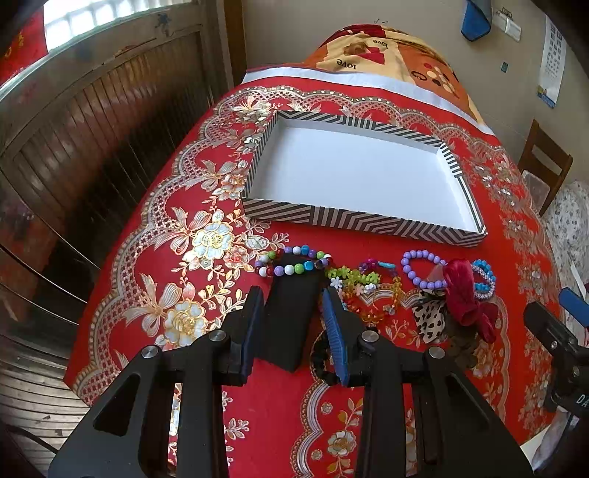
1. Which is the far one, pixel column 234, row 150 or pixel column 280, row 189?
pixel column 234, row 150
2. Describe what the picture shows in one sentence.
Black robotic grippers reach over a red floral tablecloth holding beaded bracelets, hair accessories, a black rectangular object and an empty white tray with a striped rim.
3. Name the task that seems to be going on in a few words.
Sorting accessories, probably into a tray
4. Does the gap between the lens and the black rectangular foam block seen at column 285, row 313 exceed 98 millimetres? Return a boolean.
true
5. Distance to pixel column 308, row 95 exceeds distance to pixel column 421, row 196 by how much? (Unit: millimetres)
117 millimetres
6. distance camera pixel column 124, row 122
(Unit: millimetres)
321 millimetres
